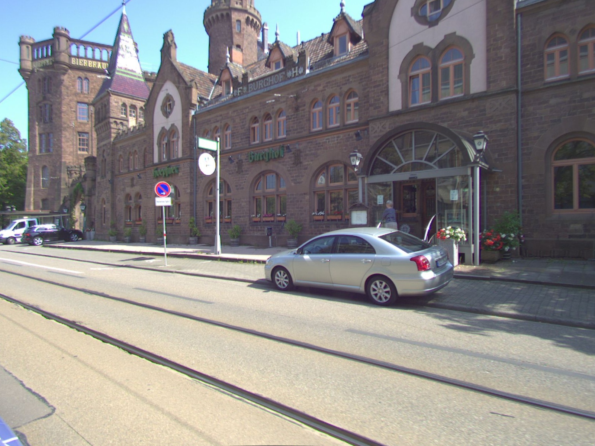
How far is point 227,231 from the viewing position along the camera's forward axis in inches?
781

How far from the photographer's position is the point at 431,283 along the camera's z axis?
23.1 ft

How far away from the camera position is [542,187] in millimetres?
12109

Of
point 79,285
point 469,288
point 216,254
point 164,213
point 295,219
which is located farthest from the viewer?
point 164,213

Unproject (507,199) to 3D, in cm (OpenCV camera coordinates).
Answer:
(668, -74, 1231)

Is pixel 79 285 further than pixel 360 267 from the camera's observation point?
Yes

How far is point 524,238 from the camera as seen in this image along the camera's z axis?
12236mm

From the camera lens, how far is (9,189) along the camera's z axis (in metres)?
62.8

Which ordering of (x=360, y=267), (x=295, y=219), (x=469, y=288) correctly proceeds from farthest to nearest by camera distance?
(x=295, y=219) > (x=469, y=288) > (x=360, y=267)

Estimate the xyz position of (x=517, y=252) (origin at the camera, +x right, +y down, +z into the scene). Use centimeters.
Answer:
(686, 91, 1207)

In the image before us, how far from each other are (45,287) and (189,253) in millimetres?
8735

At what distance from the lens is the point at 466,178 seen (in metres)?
13.3

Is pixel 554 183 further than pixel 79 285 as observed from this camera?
Yes

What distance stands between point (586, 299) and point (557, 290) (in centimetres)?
74

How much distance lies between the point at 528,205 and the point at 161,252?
1593 centimetres

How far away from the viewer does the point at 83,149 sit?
4187 cm

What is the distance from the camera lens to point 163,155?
24.5 meters

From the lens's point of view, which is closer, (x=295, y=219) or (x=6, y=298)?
(x=6, y=298)

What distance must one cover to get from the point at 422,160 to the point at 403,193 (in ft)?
9.47

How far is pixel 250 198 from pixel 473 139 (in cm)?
1115

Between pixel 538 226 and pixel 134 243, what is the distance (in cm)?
2451

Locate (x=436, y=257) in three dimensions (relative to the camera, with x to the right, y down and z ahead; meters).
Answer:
(2.61, 0.63, 7.18)

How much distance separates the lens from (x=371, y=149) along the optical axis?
12.7 meters
